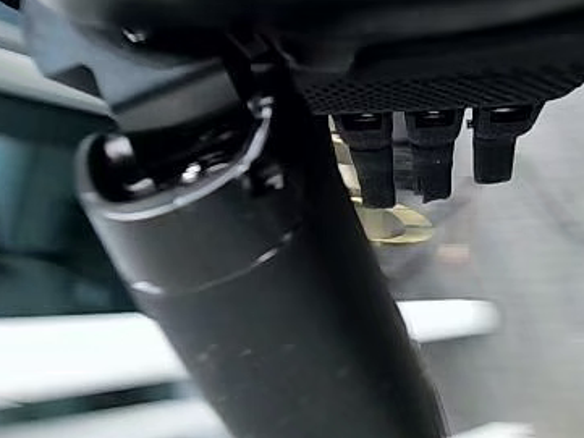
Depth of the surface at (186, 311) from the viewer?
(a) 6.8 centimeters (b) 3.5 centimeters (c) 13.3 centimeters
a

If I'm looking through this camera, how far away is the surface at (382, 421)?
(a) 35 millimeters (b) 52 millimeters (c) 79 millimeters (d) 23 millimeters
c

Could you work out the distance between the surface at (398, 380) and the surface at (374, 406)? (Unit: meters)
0.006 meters

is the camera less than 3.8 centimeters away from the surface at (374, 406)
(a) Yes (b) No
b

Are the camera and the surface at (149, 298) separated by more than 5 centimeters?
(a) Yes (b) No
a

